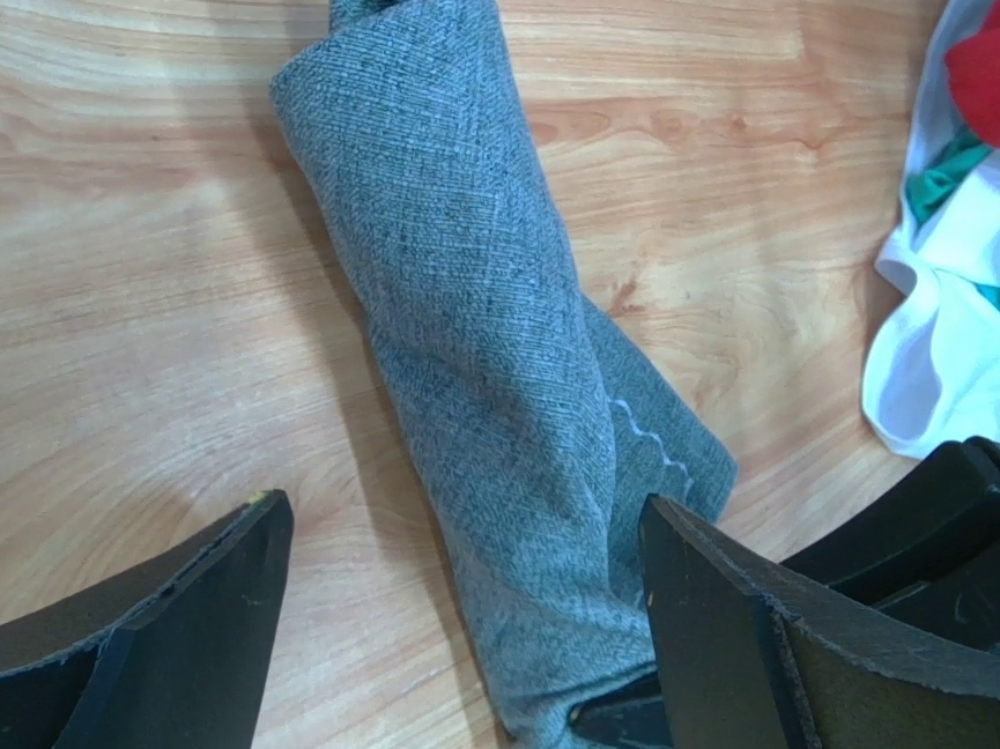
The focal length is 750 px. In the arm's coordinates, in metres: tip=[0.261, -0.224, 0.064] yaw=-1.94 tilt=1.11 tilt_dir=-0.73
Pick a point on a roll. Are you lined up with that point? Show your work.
Roll: pixel (465, 538)
Where the gripper would land if lowered vertically: (338, 515)
Gap right in the image ≈ 0.026 m
Gap up in the image ≈ -0.005 m
Image right, in the arm's axes = (cos(yaw), sin(yaw)) = (cos(-1.94), sin(-1.94)) = (-0.361, -0.933)
Image up, in the arm's axes = (-sin(yaw), cos(yaw)) = (0.933, -0.361)
Move = gap right × image right + gap up × image up = 0.026 × (-0.361, -0.933) + (-0.005) × (0.933, -0.361) = (-0.014, -0.022) m
Target = tip + move = (0.261, -0.224) + (-0.014, -0.022) = (0.247, -0.246) m
Length of the move = √((-0.014)² + (-0.022)²) = 0.026 m
Lined up (within 0.02 m)? 0.026 ≥ 0.02, so no
